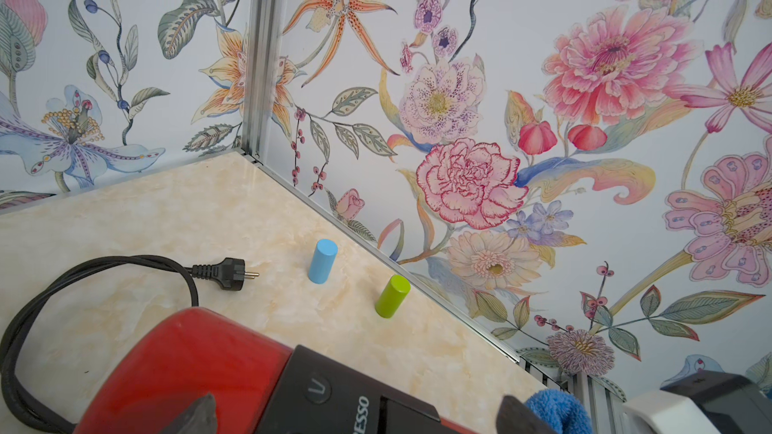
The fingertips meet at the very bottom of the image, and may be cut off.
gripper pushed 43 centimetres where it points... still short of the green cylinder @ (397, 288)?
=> No.
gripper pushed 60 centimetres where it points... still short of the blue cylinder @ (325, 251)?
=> No.
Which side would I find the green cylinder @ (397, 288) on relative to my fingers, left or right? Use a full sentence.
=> The green cylinder @ (397, 288) lies to the gripper's right.
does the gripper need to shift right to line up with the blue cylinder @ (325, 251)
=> No.
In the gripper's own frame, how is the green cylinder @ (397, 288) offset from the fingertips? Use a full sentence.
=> The TCP reaches the green cylinder @ (397, 288) after a tool-frame translation of 5.3 centimetres right, 12.7 centimetres down and 25.9 centimetres forward.
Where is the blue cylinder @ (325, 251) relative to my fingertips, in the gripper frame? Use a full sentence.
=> In the end effector's own frame, reaching the blue cylinder @ (325, 251) takes a move of 4.2 centimetres left, 8.4 centimetres down and 27.7 centimetres forward.
